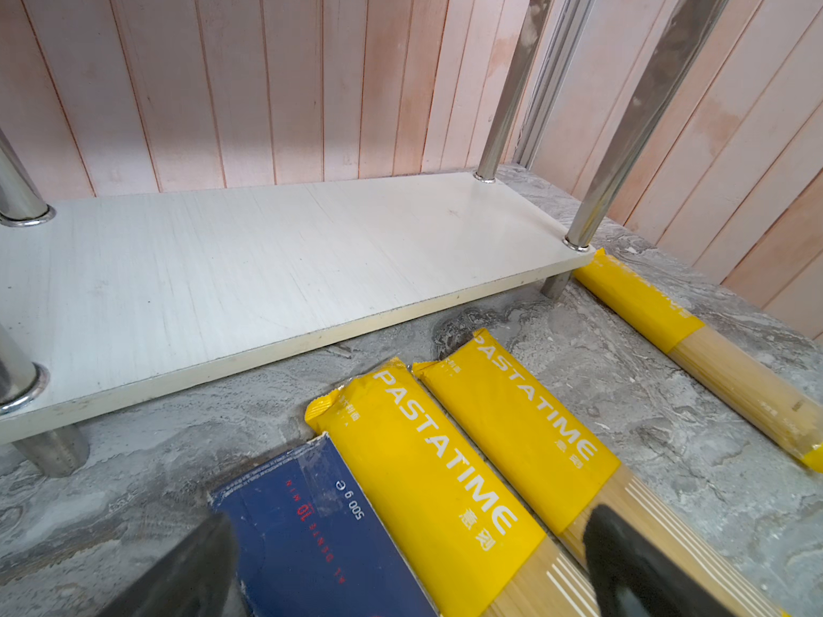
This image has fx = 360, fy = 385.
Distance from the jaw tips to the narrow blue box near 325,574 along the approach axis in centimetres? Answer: approx. 3.9 cm
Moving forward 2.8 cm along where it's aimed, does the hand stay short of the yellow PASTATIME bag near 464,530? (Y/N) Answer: Y
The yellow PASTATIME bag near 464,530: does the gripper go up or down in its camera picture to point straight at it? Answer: down
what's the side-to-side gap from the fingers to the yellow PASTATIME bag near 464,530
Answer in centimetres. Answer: right by 3.2 cm
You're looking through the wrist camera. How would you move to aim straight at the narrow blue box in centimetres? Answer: left by 3.9 cm, then down by 8.6 cm
